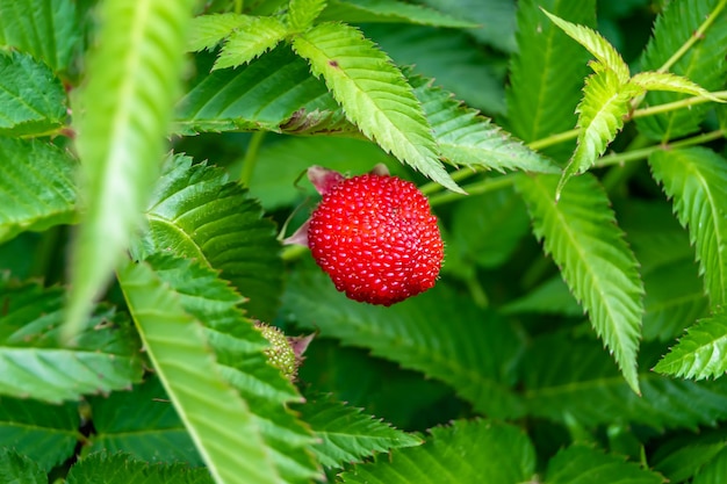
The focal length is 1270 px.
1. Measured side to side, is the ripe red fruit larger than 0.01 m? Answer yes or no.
Yes.
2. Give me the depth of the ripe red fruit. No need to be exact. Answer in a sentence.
The distance between the lens and the ripe red fruit is 0.19 m.
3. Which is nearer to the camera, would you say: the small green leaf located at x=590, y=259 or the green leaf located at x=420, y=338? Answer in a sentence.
Between the small green leaf located at x=590, y=259 and the green leaf located at x=420, y=338, the one that comes first in depth is the small green leaf.
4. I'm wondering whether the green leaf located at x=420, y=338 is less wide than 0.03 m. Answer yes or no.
Yes.
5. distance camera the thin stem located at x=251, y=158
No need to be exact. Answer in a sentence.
The depth of the thin stem located at x=251, y=158 is 0.22 m.
